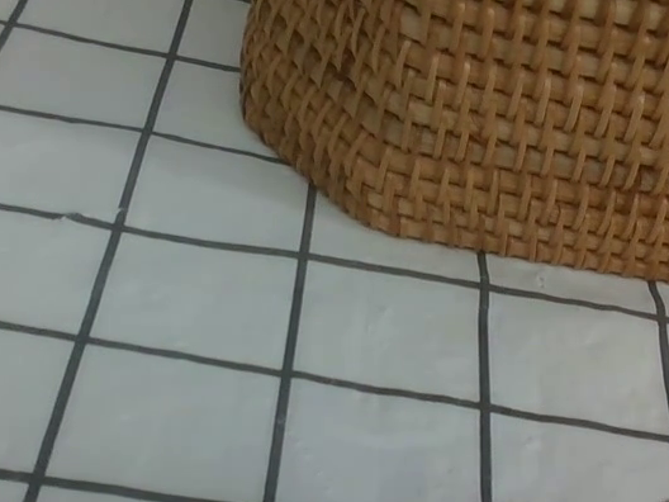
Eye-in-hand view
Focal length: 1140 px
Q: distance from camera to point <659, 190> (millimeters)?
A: 282
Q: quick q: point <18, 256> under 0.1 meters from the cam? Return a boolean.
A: false
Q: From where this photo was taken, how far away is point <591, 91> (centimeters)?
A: 26.7
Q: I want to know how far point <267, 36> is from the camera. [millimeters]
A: 301
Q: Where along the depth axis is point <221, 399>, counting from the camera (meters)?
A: 0.250
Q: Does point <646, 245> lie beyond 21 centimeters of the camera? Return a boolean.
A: true
